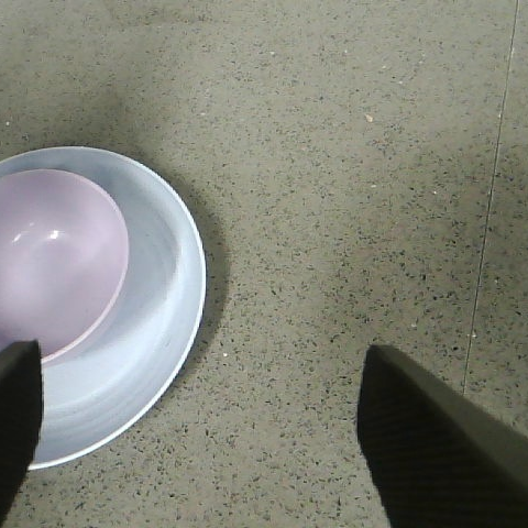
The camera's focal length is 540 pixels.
[request] What's the z-distance of the plate at (99, 391) from the camera?
[reply] approximately 13.6 in
[request] lateral offset of the bowl at (25, 264) from the end effector's fingertips.
[reply] left 5.0 in
[request] The bowl at (25, 264): how far in front of the fingers, along the direction the hand points?
[reply] approximately 10.4 in
[request] How much should the hand move in the plane normal to the approach direction to point right at the plate at (99, 391)?
[reply] left 2.6 in, down 5.4 in
